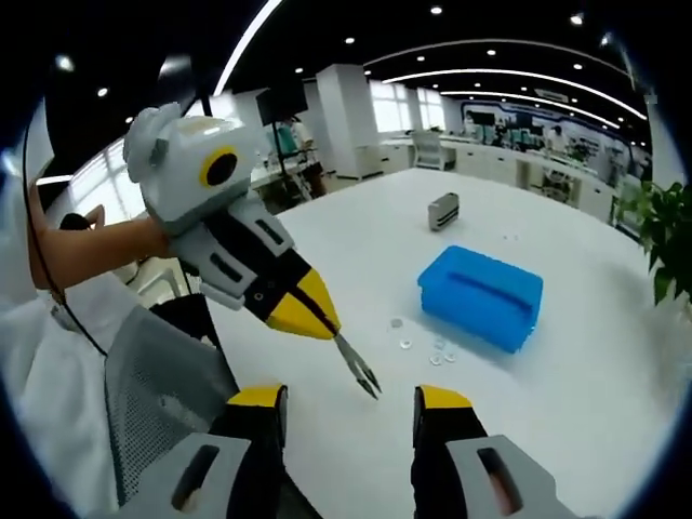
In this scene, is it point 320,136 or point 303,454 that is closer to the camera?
point 303,454

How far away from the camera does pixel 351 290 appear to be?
1.232 feet

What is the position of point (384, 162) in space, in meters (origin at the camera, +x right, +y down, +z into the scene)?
(0.721, -2.307, 4.193)

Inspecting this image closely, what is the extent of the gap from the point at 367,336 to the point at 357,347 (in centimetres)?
2.1

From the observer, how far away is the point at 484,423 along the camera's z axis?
0.551 ft

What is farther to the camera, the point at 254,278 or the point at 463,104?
the point at 463,104

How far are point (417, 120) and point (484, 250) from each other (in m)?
6.839

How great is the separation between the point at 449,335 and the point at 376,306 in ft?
0.379

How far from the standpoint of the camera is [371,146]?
3847mm

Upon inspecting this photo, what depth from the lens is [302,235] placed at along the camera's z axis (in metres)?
0.588

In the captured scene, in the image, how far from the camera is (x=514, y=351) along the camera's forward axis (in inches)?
8.61

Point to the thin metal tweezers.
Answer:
(354, 366)

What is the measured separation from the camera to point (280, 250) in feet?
0.501

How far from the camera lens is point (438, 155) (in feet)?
7.941

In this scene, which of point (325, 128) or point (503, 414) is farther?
point (325, 128)

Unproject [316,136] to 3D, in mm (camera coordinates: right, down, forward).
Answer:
(-686, -2947, 4143)

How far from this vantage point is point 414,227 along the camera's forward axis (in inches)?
20.78

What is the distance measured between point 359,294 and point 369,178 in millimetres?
4367
